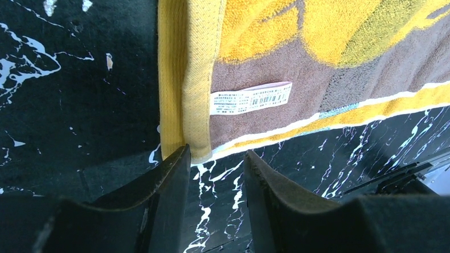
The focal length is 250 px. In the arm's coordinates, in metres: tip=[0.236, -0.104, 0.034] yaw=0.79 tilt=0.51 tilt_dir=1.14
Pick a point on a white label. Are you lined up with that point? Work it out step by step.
White label: at (230, 103)
Spot straight below the gripper: (209, 140)
Error right in the picture ≈ 0.014 m
Error up in the picture ≈ 0.025 m
Picture right, in the arm's axes = (cos(yaw), sin(yaw)) = (cos(0.79), sin(0.79)) = (0.704, 0.710)
Picture up, in the arm's axes = (-sin(yaw), cos(yaw)) = (-0.710, 0.704)
Move = error right · picture right + error up · picture up = 0.014 · (0.704, 0.710) + 0.025 · (-0.710, 0.704) = (-0.008, 0.028) m
Target = tip + move = (0.236, -0.104) + (-0.008, 0.028) = (0.228, -0.076) m
Length of the move = √((-0.008)² + 0.028²) = 0.029 m
Lined up (within 0.02 m)? 0.029 ≥ 0.02, so no
